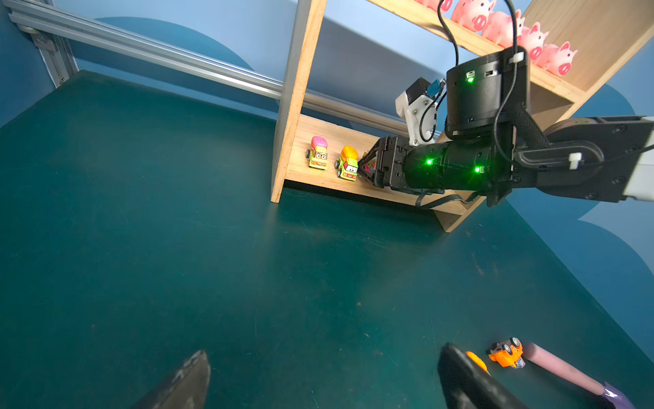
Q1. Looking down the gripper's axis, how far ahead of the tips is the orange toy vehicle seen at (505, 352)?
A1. 15 cm

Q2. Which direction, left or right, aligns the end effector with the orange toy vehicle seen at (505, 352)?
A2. right

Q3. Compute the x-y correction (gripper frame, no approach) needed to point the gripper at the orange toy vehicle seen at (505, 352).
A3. right by 26 cm and down by 21 cm

